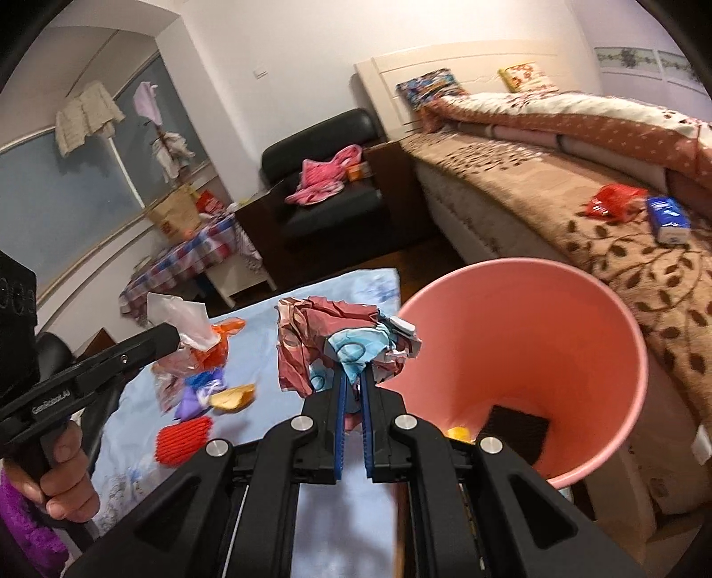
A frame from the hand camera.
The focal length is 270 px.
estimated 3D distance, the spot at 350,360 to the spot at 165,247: 2.21 m.
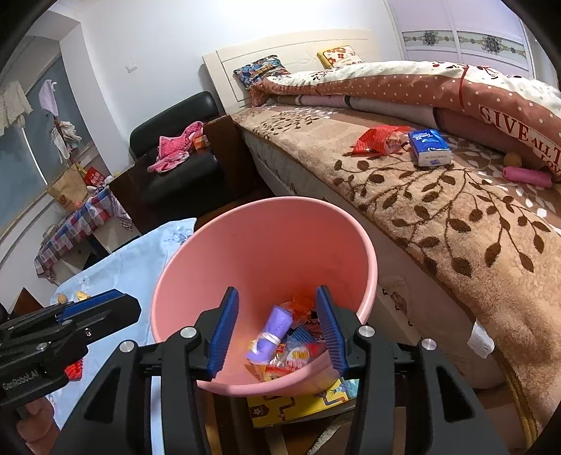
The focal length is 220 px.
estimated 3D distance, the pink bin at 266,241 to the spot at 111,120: 2.00 m.
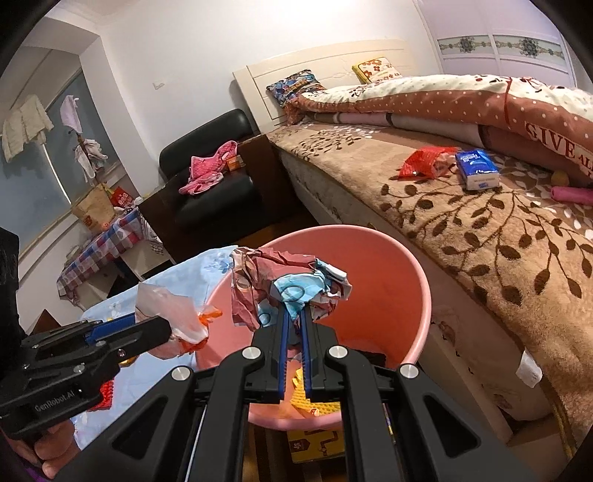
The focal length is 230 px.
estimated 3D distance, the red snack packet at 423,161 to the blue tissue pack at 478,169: 0.09 m.
